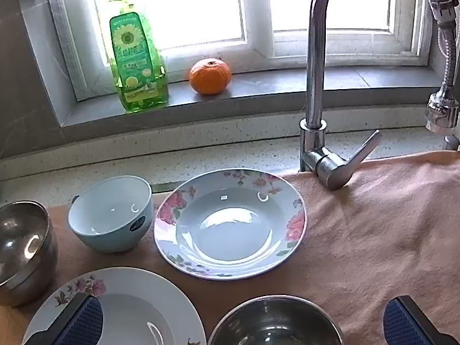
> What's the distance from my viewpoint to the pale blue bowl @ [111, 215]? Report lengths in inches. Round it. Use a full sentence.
From where the picture was taken, the pale blue bowl @ [111, 215] is about 16 in away.
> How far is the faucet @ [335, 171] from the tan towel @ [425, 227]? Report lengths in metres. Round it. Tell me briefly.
Straight-line distance, the faucet @ [335, 171] to the tan towel @ [425, 227]: 0.14 m.
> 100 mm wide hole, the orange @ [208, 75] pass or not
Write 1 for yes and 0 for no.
1
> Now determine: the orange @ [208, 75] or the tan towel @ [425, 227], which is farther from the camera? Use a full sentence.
Out of the orange @ [208, 75] and the tan towel @ [425, 227], the one further from the camera is the orange.
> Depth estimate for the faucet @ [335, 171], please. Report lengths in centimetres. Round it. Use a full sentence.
The distance between the lens and the faucet @ [335, 171] is 42 cm.
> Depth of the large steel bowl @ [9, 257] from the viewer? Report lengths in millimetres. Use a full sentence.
From the lens, the large steel bowl @ [9, 257] is about 353 mm away.
